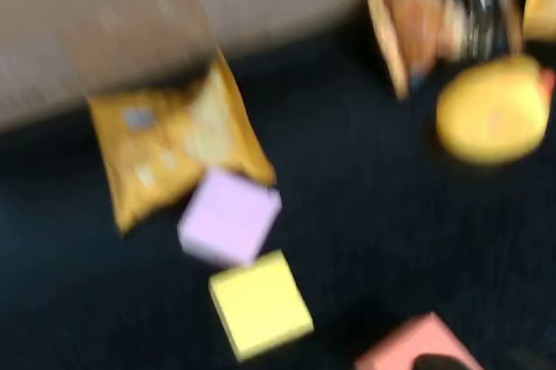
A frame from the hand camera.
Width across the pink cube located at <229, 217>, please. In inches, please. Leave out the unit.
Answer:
1.5
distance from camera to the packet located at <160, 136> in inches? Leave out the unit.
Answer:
13.9
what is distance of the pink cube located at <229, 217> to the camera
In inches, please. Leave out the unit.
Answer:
13.5
